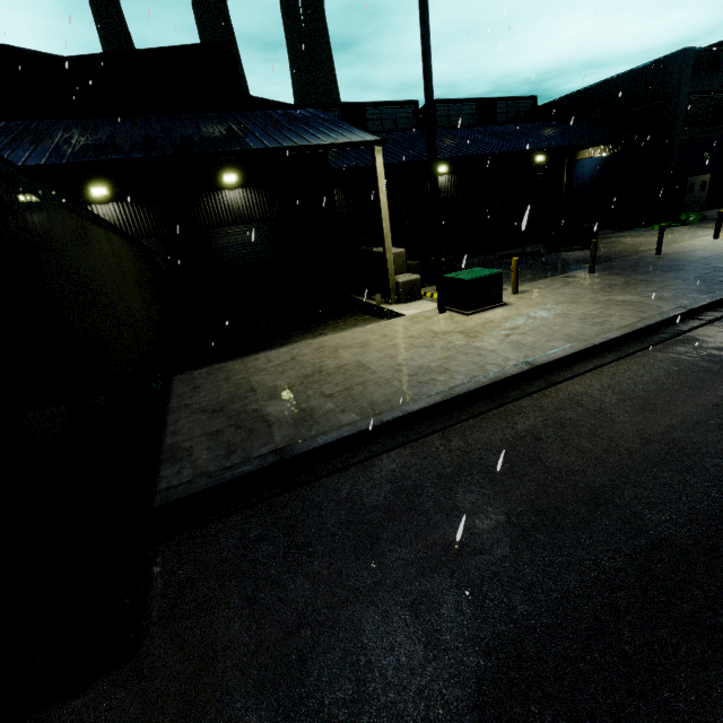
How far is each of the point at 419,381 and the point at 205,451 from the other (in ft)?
13.3

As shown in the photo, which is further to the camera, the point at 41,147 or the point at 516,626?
the point at 41,147

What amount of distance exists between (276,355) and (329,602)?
23.3 ft

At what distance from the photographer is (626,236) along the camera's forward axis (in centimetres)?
2150

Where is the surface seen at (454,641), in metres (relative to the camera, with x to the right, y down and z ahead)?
(0.79, 2.37, 3.06)

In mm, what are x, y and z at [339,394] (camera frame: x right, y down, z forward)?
(-432, 653, 7082)

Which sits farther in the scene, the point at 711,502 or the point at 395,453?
the point at 395,453

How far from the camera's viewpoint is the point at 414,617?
10.8ft

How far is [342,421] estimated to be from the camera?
612 centimetres

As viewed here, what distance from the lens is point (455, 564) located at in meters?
3.71

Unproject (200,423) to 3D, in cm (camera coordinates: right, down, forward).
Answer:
(-303, 116, 680)

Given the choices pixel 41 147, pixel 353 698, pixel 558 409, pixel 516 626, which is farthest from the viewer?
pixel 41 147

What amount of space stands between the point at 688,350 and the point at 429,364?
16.9ft

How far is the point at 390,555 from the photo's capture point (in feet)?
12.8

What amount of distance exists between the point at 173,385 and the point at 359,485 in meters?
6.04

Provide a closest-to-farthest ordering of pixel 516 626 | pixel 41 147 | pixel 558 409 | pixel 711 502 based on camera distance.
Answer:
pixel 516 626
pixel 711 502
pixel 558 409
pixel 41 147

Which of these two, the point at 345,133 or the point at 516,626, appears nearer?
the point at 516,626

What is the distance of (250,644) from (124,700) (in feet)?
3.36

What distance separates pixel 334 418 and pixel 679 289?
10.7 m

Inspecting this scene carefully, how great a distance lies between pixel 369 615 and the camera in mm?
3359

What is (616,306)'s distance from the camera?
31.6ft

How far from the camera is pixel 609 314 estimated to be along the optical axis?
9125mm

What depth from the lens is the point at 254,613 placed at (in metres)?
3.52
